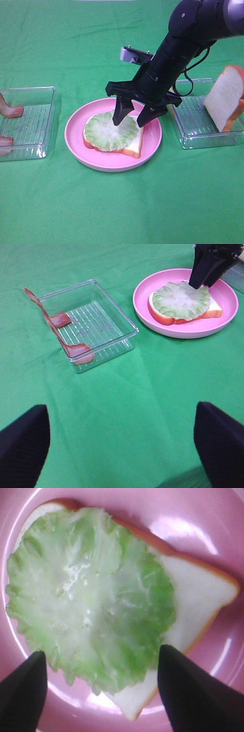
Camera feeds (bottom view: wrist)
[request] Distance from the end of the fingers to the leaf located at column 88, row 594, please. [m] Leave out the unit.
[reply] 0.049
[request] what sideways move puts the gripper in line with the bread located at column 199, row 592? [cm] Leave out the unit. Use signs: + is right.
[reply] 5.2
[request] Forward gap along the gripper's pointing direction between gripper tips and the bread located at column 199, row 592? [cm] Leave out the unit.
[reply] 2.1
